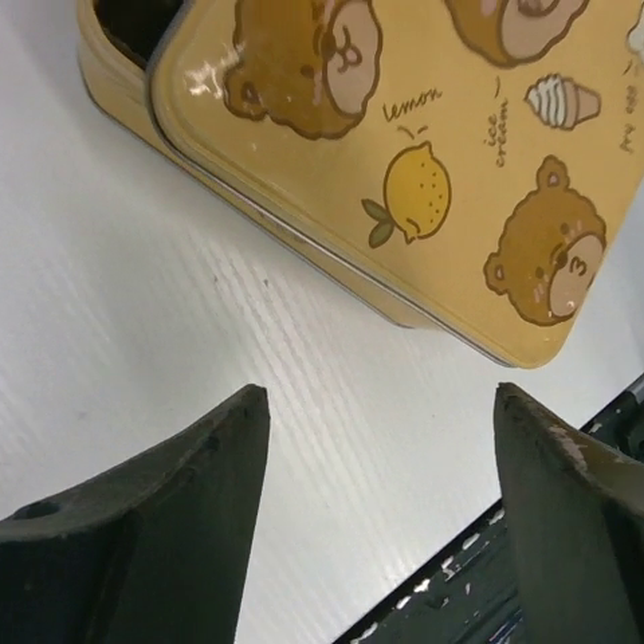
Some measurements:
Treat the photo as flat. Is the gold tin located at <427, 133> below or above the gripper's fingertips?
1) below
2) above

2

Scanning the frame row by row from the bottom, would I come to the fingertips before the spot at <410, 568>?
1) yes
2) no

2

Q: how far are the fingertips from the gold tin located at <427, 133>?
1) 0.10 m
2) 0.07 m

1

